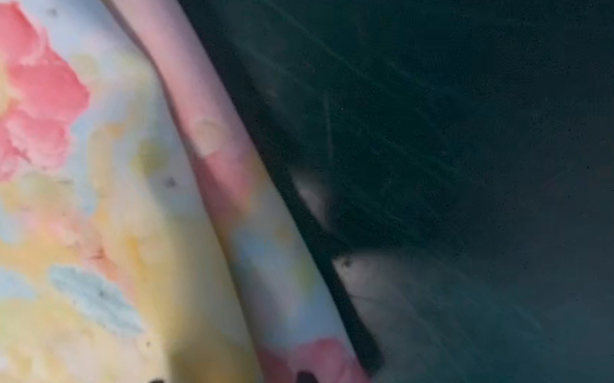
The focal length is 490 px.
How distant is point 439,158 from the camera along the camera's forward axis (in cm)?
10.2

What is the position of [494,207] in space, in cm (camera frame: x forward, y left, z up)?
(10.6, -3.6, -0.2)

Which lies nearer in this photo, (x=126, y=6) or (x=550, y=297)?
(x=126, y=6)

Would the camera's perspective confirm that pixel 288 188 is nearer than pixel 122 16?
No

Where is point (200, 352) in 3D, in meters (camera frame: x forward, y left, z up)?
(0.097, 0.022, -0.029)

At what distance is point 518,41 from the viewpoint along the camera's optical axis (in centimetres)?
9.2

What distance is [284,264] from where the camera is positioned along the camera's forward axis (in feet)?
0.344

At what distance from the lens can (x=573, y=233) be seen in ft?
0.351

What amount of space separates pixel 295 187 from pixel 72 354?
0.066 meters

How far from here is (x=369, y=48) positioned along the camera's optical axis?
0.305 ft

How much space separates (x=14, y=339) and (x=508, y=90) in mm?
121

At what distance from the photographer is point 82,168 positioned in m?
0.094

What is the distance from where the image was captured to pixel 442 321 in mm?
118

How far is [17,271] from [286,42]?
78mm

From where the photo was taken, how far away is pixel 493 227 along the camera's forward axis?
0.353 ft

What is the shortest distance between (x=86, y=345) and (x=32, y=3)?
73 mm

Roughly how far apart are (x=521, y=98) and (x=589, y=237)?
0.030 meters

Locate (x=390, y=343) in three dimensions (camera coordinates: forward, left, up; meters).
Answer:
(0.122, -0.018, -0.032)

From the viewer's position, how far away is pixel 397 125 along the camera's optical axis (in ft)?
0.326

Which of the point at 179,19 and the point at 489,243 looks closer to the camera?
the point at 179,19

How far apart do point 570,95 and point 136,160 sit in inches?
3.15
